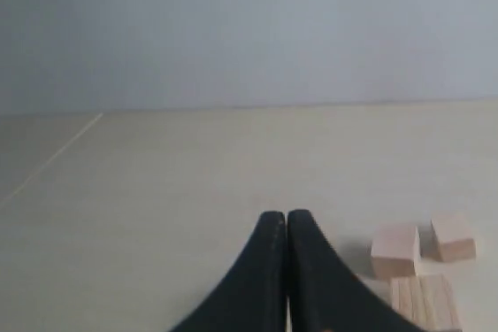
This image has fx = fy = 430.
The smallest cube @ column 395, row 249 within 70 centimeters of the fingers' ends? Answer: yes
